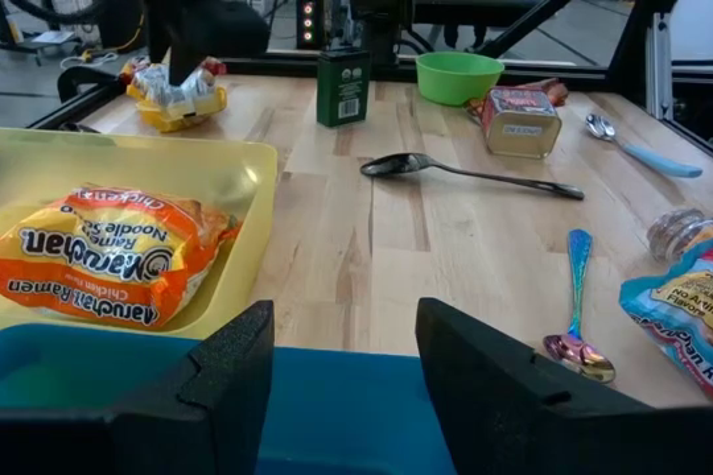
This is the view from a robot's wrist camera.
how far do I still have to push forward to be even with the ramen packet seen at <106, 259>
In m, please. approx. 0.125 m
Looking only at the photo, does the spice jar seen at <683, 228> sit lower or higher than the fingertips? higher
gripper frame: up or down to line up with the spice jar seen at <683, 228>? down
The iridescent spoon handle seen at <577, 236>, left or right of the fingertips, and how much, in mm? right by 203 mm
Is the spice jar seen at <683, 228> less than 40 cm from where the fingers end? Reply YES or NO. YES
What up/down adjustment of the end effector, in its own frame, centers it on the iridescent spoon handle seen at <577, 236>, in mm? down by 55 mm
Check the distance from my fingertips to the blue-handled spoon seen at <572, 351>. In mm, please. approx. 192 mm
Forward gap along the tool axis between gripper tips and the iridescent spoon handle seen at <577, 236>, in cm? approx. 22.1 cm
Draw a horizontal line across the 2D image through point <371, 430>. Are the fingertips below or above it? above
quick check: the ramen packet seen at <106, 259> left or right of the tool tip left
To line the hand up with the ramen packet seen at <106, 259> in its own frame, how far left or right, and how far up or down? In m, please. left by 0.124 m, down by 0.036 m
